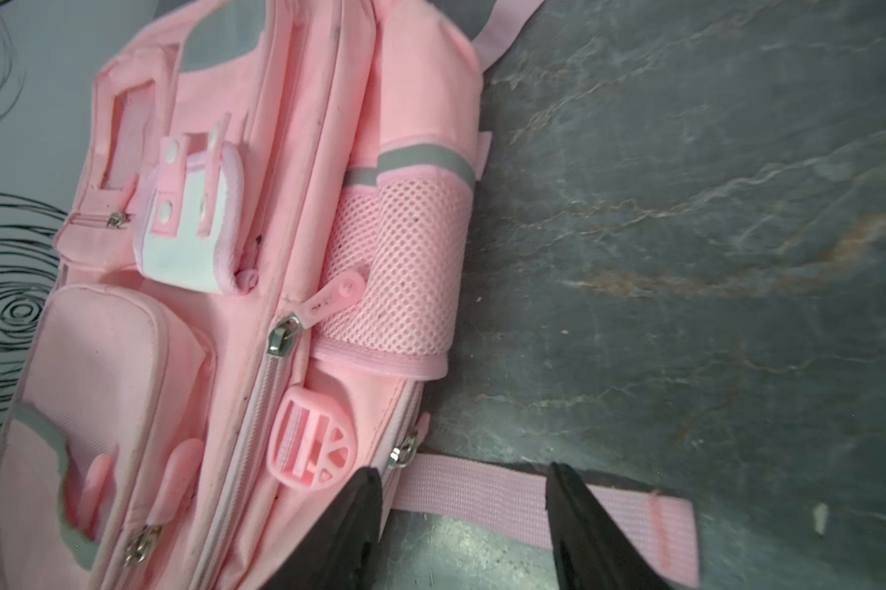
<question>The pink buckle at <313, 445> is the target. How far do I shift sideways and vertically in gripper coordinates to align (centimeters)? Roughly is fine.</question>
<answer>It's 6 cm left and 2 cm down.</answer>
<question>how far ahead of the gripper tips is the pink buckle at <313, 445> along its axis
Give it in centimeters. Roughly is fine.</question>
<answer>3 cm forward.</answer>
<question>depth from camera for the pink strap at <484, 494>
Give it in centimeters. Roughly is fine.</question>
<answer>16 cm or so.</answer>
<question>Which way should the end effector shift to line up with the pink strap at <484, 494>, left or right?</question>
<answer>The answer is right.</answer>
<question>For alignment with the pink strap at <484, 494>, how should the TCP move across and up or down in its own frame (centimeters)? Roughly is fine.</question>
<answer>The gripper should go 1 cm right and 6 cm down.</answer>
